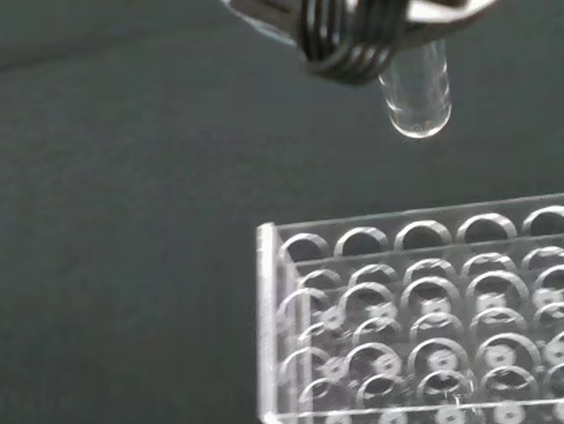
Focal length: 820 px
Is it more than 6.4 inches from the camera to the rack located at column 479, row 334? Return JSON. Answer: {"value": true}
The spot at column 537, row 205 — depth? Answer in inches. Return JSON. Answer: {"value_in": 15.7}
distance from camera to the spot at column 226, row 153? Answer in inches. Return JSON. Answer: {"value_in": 17.8}
